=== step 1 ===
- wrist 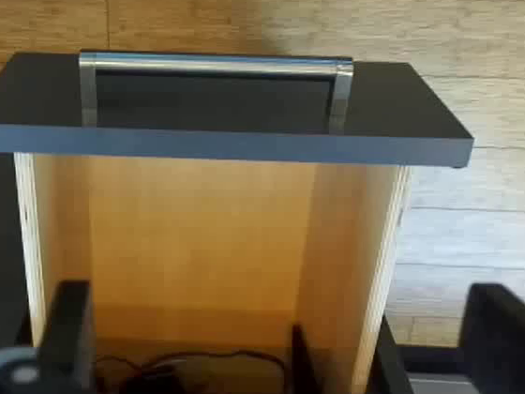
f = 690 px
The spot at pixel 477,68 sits 137 cm from the camera.
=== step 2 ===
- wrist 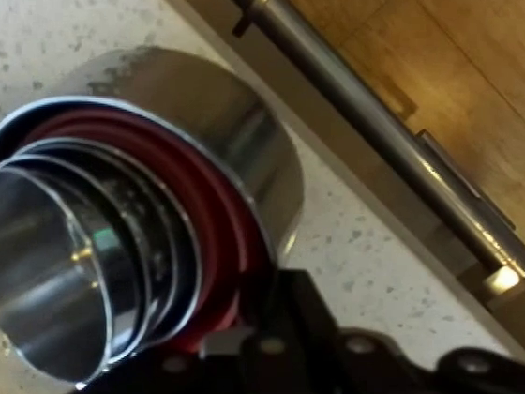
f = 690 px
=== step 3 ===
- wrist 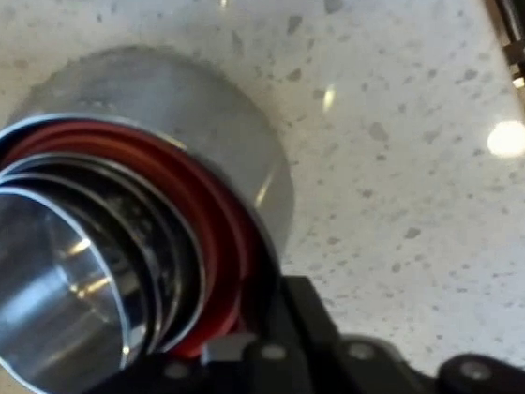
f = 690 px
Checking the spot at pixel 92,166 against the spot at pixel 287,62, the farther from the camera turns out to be the spot at pixel 287,62.
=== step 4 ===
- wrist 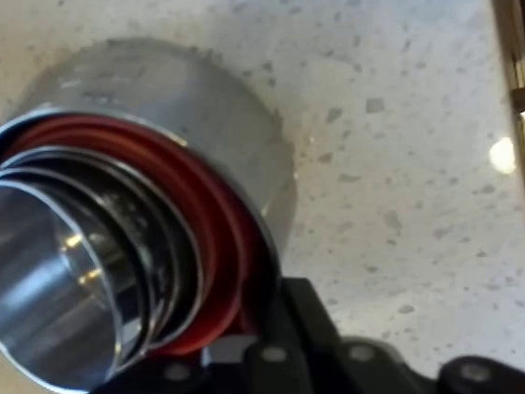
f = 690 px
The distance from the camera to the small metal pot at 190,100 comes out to 17 cm.
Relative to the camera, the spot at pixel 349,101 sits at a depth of 18 cm.
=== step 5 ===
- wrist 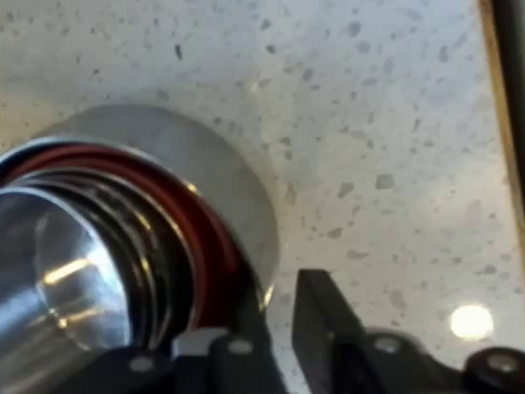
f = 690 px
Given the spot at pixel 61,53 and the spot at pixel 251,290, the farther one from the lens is the spot at pixel 61,53.
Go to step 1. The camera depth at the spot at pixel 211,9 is 125 cm.
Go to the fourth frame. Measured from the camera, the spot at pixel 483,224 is 20 cm away.
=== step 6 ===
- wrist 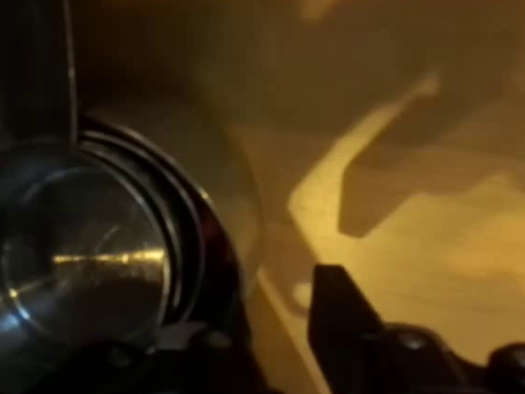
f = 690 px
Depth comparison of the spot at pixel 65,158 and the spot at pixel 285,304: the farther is the spot at pixel 285,304.
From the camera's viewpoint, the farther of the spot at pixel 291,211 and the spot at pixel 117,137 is the spot at pixel 291,211.
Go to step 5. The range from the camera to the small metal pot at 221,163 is 19 cm.
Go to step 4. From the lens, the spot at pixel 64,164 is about 15 cm away.
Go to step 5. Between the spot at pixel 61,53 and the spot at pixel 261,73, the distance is 6 cm.
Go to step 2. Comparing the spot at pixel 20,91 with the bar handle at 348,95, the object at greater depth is the bar handle at 348,95.
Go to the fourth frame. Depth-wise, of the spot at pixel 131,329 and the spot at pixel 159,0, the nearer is the spot at pixel 131,329.
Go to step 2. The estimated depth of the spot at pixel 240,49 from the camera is 28 cm.
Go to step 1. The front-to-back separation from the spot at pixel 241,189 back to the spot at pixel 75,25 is 68 cm.
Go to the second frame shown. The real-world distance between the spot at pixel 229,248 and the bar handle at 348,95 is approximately 15 cm.
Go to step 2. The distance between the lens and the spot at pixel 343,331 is 14 cm.
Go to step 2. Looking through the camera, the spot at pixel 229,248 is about 16 cm away.
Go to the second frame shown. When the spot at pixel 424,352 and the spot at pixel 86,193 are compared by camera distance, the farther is the spot at pixel 424,352.
